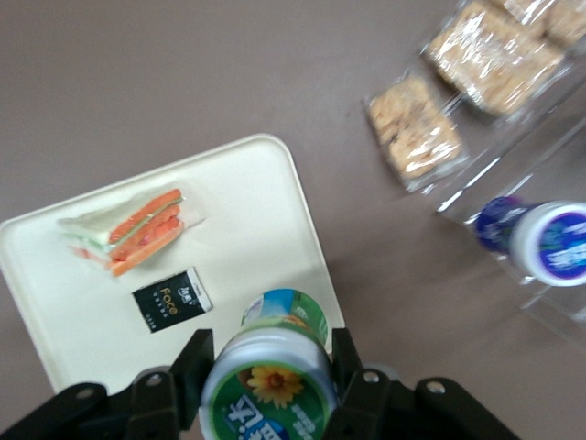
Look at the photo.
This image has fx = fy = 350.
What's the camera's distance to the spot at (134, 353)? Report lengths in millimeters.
445 mm
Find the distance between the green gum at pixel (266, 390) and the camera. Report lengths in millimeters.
134 mm
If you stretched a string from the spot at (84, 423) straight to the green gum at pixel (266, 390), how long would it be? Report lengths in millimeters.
62 mm
